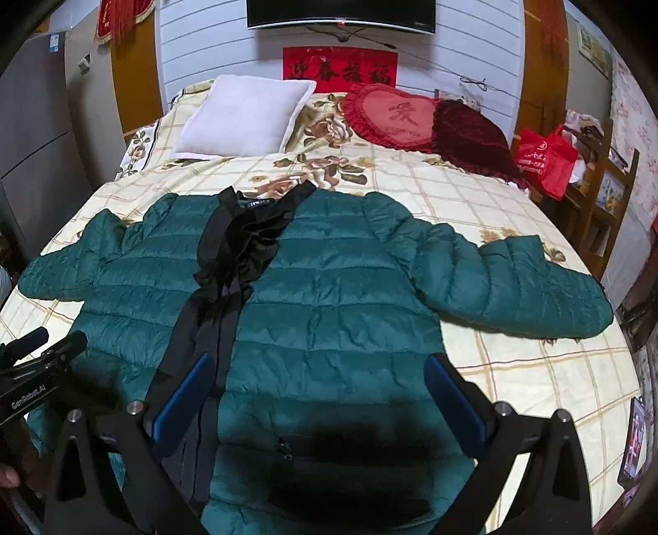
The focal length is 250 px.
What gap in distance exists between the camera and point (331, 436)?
156mm

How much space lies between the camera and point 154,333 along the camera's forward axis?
0.212m

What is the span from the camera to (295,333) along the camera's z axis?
0.218 meters

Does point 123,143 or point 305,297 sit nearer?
point 305,297

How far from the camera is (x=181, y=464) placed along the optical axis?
13.0cm

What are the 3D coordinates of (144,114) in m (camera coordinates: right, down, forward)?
(-0.916, -0.880, 0.872)

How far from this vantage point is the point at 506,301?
21.5cm

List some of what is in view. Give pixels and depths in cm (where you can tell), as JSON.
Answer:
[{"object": "red heart cushion", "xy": [395, 119], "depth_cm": 80.9}, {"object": "dark green quilted puffer jacket", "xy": [329, 296], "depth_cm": 24.8}, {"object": "red bag", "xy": [543, 161]}, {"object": "white pillow", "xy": [247, 115], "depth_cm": 64.7}, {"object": "dark red cushion", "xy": [473, 140], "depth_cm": 79.4}]

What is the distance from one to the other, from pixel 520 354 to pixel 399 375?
0.170 metres

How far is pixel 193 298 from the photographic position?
238 mm

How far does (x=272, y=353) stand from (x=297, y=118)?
0.876 m

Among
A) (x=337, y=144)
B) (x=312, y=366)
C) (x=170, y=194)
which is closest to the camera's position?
(x=312, y=366)

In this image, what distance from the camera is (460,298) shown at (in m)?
0.229

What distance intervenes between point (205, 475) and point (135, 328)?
0.557 feet

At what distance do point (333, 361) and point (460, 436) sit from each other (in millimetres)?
137

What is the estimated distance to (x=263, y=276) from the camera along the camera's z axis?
268 millimetres

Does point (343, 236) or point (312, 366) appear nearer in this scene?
point (312, 366)

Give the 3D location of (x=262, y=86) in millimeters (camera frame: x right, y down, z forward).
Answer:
(-188, -663, 655)
